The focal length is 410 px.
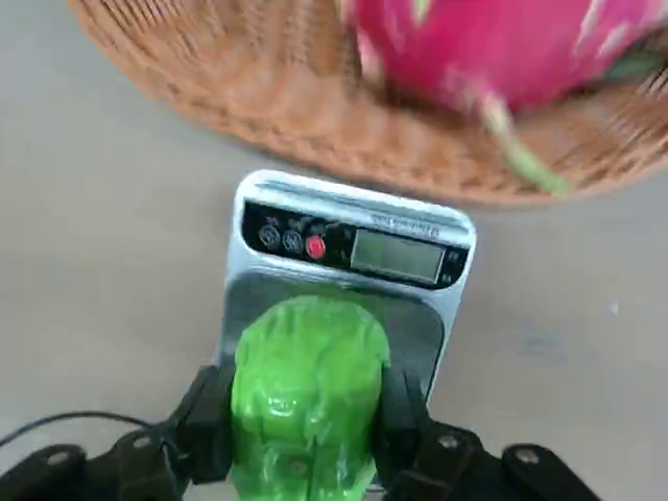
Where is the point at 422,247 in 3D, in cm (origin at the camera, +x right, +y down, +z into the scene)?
(5.1, -0.4, 24.5)

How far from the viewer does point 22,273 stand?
0.29 m

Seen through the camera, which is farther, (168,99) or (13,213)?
(13,213)

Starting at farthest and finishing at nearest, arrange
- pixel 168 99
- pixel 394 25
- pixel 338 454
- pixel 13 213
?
pixel 13 213
pixel 168 99
pixel 394 25
pixel 338 454

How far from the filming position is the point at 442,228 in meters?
0.24

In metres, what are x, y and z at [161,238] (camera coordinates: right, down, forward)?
(-0.120, -0.011, 0.274)

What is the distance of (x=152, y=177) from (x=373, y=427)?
0.22 metres

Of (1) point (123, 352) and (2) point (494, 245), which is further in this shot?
(1) point (123, 352)

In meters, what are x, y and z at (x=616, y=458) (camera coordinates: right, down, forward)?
(0.205, 0.150, 0.294)

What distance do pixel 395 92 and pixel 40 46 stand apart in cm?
22.1

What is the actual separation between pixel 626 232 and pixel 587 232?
0.02 meters

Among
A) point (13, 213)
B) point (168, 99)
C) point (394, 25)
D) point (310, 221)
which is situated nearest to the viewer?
point (394, 25)

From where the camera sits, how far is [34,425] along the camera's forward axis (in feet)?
1.05

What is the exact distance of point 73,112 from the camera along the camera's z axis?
25.7 cm

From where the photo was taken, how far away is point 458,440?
9.7cm

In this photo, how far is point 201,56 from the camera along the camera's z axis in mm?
214

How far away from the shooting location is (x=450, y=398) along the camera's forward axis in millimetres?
290

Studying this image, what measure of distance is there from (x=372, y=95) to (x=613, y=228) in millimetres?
172

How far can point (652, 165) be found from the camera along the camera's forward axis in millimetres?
179

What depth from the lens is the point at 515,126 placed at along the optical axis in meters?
0.21

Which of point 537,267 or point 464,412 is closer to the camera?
point 537,267

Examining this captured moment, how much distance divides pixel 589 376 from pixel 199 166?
30.0 centimetres

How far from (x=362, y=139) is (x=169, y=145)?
135 mm
